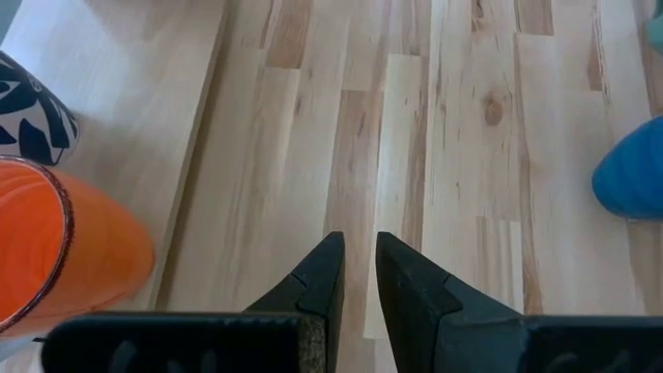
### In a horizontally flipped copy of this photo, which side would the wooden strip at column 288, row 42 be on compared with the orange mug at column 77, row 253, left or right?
left

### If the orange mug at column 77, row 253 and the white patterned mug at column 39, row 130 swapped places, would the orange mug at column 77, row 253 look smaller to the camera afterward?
yes

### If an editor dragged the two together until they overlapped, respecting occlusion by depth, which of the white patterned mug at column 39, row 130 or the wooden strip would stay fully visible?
the white patterned mug

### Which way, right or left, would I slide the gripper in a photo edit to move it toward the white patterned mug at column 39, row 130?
left

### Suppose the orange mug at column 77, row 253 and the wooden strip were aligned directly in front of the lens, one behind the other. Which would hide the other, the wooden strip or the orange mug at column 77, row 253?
the orange mug

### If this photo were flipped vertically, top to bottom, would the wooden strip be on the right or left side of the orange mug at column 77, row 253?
right

